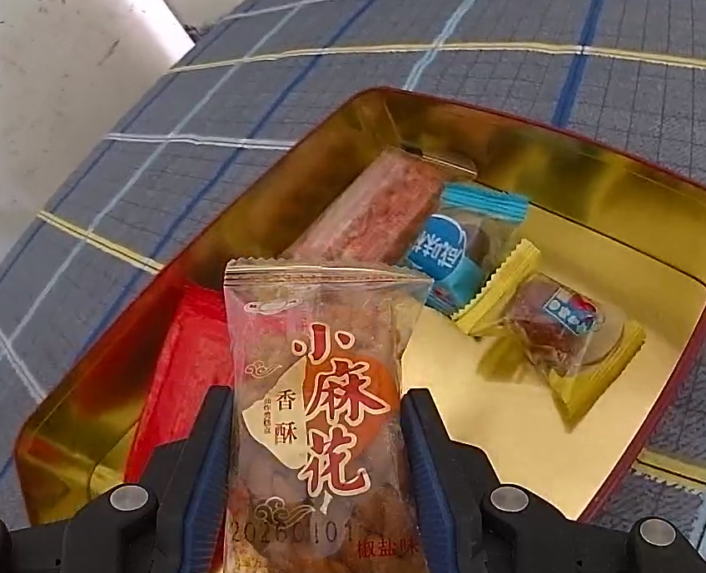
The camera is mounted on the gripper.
- closest to cam between point x=129, y=209 and point x=686, y=173?
- Point x=686, y=173 is closest.
- Depth to point x=658, y=292, please.
- About 16.6 centimetres from the camera.
- what depth is point x=128, y=394 at
- Approximately 21.7 centimetres.
- For this image, determine the depth of point x=161, y=44.
- Around 102.1 centimetres.
